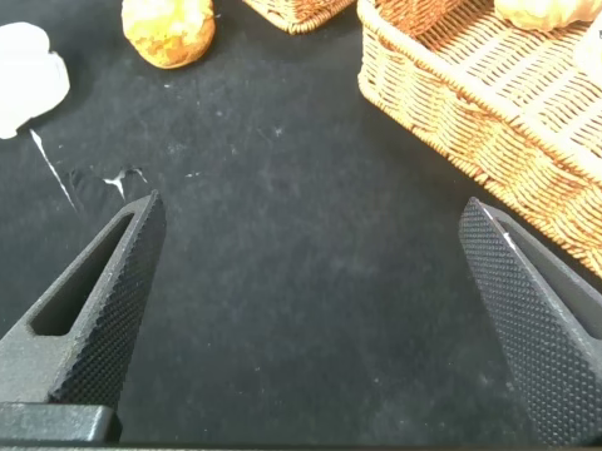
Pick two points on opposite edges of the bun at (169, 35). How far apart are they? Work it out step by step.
Physical size: about 7.4 cm
Opposite edges: (124, 35), (213, 35)
Size in pixels = 213 - 124 = 89 px
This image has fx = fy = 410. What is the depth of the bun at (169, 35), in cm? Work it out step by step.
Distance = focal length * physical size / size in pixels = 410 * 7.4 / 89 = 34.1 cm
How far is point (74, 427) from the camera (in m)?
0.061
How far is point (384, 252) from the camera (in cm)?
25.5
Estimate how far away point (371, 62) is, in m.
0.293
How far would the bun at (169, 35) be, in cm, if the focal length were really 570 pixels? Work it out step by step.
Distance = focal length * physical size / size in pixels = 570 * 7.4 / 89 = 47.4 cm
